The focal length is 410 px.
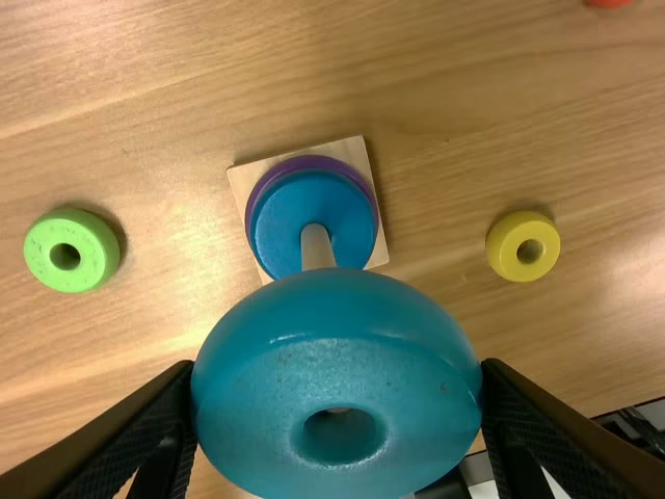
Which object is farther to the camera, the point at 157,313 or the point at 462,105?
the point at 157,313

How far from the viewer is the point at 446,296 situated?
0.300 m

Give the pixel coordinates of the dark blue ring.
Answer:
(283, 222)

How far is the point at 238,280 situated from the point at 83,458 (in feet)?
0.741

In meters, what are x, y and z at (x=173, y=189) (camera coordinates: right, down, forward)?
(-0.103, -0.037, 0.257)

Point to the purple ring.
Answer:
(313,162)

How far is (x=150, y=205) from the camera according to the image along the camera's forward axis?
258 mm

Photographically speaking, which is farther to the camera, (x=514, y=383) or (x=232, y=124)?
(x=232, y=124)

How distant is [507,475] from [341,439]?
3.3 centimetres

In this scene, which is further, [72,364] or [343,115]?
[72,364]

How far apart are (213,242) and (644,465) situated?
251mm

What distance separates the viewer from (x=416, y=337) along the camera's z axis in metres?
0.074

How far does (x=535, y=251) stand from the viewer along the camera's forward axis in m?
0.277

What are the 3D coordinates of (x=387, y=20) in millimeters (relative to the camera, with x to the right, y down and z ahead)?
(30, -134, 238)

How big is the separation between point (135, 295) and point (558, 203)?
30.1cm

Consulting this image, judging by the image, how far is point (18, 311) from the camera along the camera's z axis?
0.272 meters

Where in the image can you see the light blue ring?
(333, 313)

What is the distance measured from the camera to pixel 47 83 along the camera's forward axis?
0.759ft

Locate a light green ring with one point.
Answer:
(72, 251)

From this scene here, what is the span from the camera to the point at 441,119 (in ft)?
0.850

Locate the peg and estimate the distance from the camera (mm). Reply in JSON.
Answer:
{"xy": [317, 248], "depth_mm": 172}

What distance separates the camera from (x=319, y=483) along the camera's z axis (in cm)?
8.5
